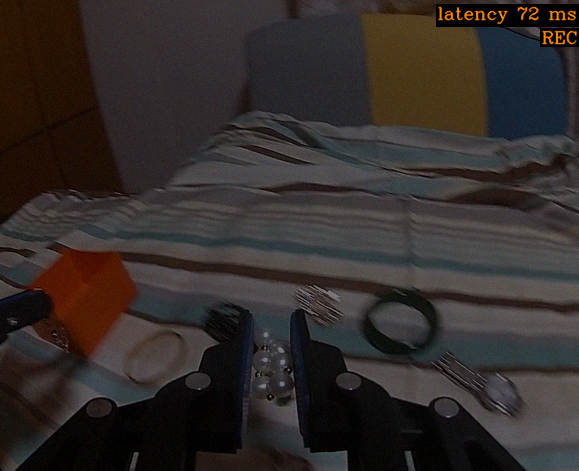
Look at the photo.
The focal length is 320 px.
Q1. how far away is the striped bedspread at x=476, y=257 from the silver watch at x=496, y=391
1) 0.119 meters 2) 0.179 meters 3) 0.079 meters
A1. 2

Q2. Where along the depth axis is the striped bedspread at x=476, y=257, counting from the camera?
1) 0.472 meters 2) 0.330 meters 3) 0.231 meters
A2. 2

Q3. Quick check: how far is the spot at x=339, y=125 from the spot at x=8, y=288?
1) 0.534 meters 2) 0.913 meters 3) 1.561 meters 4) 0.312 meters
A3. 2

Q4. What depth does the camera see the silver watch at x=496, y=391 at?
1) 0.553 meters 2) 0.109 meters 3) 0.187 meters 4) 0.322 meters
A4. 3

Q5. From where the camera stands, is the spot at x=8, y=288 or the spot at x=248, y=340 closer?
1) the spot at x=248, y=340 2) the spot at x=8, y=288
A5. 1

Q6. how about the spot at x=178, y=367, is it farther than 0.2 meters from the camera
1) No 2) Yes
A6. 2

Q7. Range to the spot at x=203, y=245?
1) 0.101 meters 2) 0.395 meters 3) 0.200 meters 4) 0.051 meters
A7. 2

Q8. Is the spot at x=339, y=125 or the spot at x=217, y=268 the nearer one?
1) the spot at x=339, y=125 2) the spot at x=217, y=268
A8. 2

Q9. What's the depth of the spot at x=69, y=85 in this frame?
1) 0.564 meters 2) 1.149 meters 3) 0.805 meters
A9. 2

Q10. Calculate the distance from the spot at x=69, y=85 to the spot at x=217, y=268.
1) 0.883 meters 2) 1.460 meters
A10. 2

